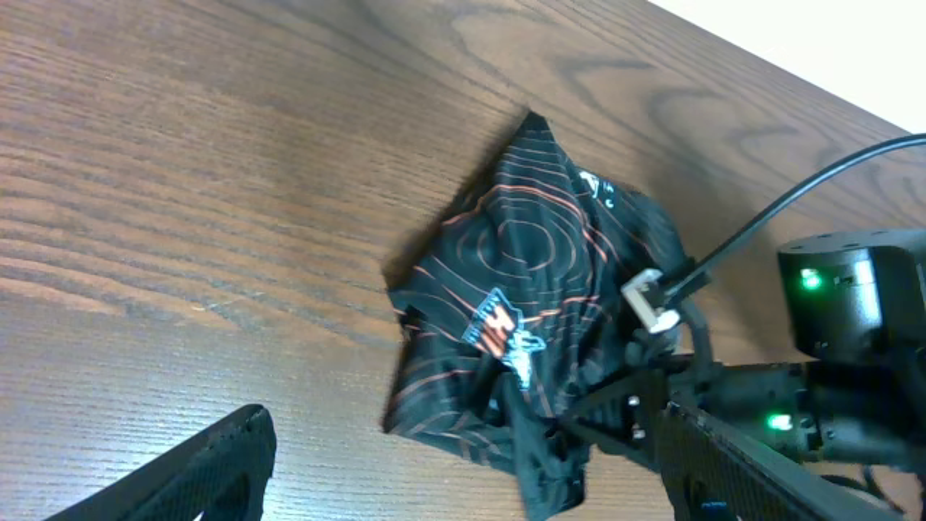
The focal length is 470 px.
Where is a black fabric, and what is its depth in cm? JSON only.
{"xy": [518, 324], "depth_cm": 31.9}
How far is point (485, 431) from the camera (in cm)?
31.9
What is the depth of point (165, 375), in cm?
26.6
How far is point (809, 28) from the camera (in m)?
0.444
